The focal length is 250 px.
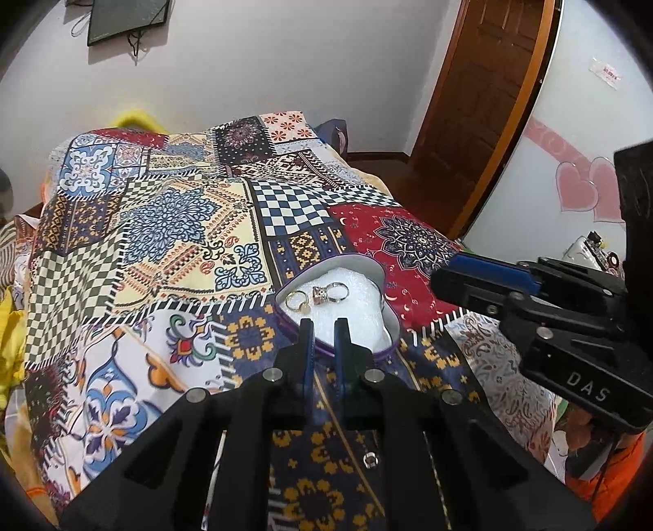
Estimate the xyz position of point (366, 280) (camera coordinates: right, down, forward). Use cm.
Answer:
(3.4, 1.5, 21.9)

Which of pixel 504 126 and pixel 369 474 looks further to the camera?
pixel 504 126

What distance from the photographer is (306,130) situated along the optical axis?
2.051 ft

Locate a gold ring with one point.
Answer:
(294, 301)

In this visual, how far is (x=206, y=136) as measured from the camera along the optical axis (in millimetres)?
584

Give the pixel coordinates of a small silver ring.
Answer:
(369, 458)

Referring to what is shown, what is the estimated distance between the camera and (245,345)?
0.188 meters

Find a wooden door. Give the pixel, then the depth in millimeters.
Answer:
(481,90), 1172 millimeters

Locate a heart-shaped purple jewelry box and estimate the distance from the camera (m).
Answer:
(389, 351), 0.167 m

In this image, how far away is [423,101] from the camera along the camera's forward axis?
64.10 inches

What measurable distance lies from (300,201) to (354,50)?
144.3 cm

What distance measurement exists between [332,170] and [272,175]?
5.10 inches

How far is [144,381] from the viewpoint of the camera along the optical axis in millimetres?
125

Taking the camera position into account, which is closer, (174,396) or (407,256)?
(174,396)

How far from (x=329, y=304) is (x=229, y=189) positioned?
0.697 ft

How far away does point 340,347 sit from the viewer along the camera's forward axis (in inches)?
3.80

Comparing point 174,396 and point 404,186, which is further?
point 404,186

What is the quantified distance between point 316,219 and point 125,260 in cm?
22.9

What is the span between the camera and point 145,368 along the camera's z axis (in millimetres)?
133

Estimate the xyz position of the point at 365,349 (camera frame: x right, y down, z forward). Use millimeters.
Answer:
(15, 35, 97)

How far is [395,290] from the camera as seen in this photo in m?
0.241

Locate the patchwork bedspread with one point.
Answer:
[171, 229]
